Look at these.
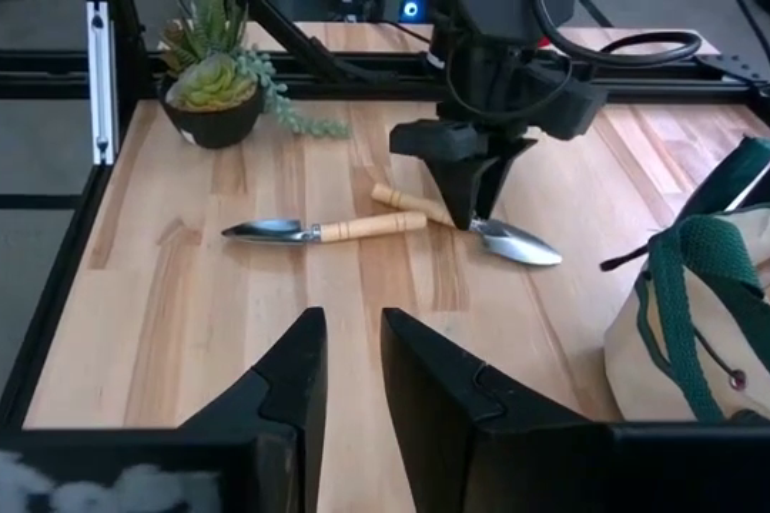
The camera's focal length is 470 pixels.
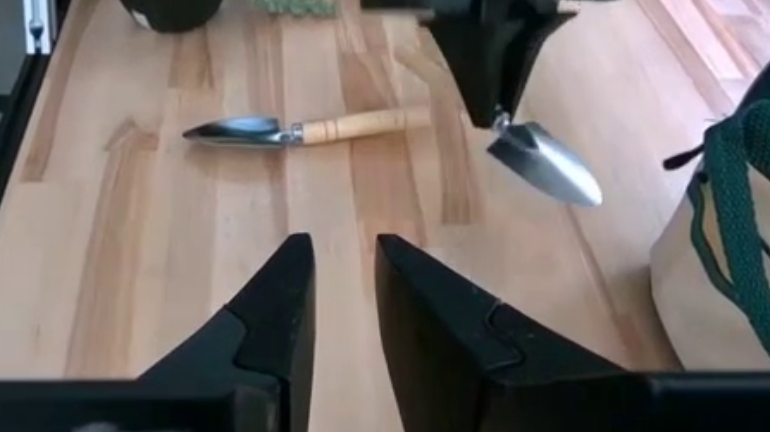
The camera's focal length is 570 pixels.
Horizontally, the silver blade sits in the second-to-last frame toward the right.
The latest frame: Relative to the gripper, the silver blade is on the left.
